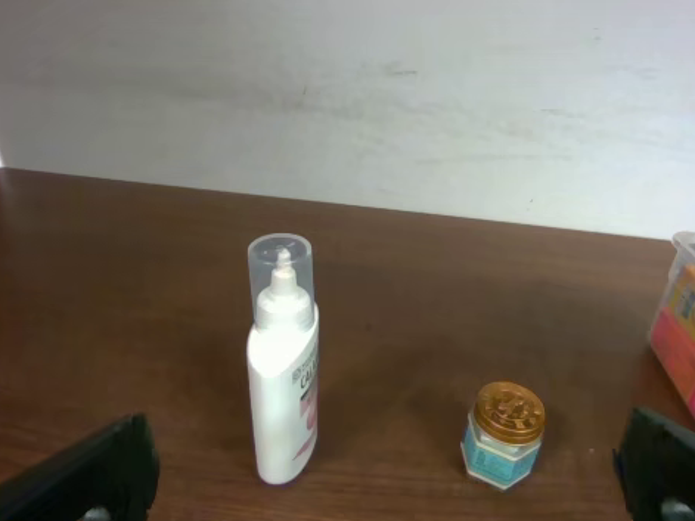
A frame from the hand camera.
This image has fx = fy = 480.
Question: From the camera, how far is the small gold-lidded jar? [meters] Roughly is fine. Number only.
Answer: 0.26

Question: length the small gold-lidded jar please
[meters] Roughly is fine. Number only.
Answer: 0.06

Question: What's the minimum gripper opening that fits around the small gold-lidded jar? [meters] Roughly is fine. Number only.
Answer: 0.04

